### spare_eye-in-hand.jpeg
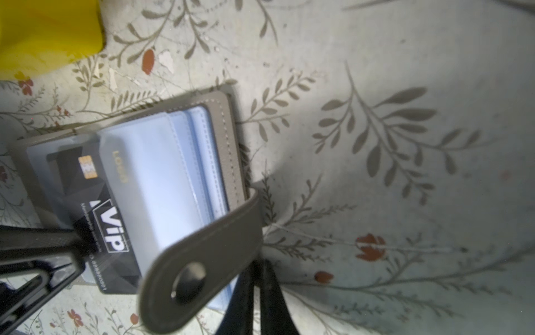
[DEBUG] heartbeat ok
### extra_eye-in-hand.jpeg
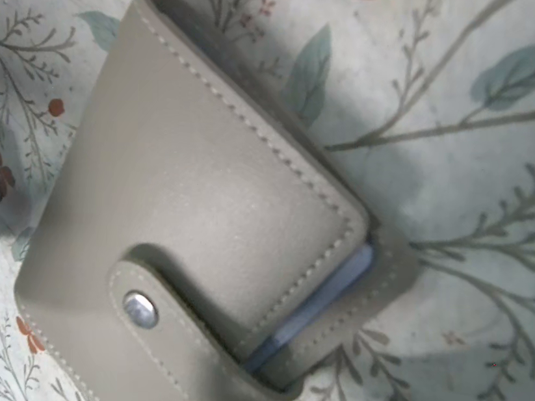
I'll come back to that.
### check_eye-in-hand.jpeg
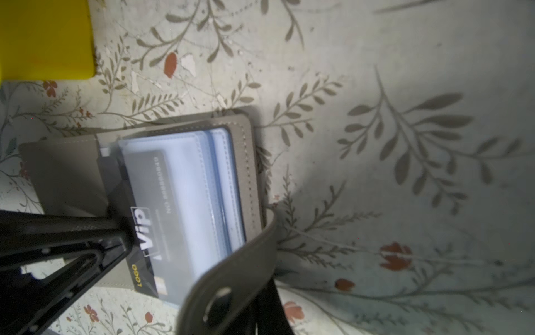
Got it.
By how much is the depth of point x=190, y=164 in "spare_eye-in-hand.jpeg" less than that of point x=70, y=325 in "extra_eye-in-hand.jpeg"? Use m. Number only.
0.042
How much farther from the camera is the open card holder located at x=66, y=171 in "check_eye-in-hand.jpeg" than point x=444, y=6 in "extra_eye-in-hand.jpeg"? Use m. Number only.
0.044
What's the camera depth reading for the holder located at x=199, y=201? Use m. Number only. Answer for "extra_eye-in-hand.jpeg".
0.093
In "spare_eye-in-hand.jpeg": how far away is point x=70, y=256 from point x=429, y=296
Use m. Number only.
0.168
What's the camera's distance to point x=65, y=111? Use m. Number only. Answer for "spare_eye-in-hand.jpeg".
0.115
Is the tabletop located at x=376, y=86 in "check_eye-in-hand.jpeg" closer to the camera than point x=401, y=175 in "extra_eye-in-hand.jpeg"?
yep
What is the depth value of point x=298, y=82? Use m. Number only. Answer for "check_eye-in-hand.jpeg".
0.074
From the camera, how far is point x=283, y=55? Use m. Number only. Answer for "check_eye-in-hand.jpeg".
0.073
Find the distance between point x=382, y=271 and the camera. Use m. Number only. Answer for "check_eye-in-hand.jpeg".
0.078
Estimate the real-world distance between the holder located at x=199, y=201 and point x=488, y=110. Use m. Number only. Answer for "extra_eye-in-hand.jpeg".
0.058
